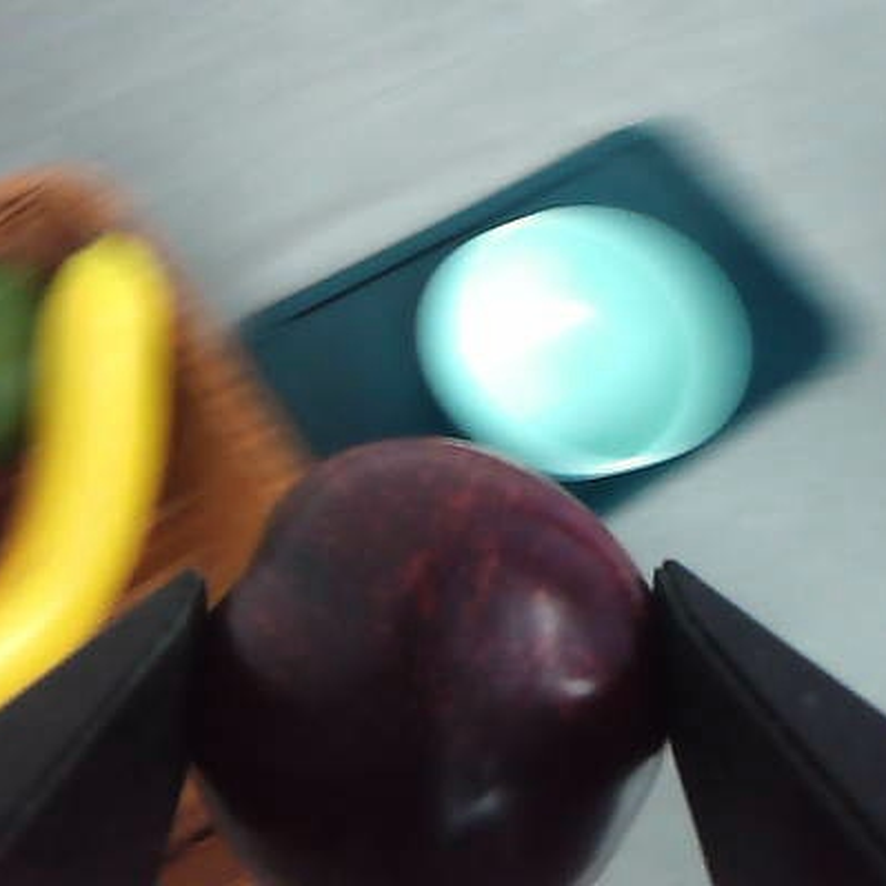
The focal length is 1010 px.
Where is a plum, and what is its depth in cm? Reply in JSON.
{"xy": [429, 687], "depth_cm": 9.6}
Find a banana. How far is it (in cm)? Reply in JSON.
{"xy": [94, 469], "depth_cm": 36.8}
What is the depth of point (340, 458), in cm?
12.4
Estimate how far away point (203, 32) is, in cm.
54.5
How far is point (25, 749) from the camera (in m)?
0.082
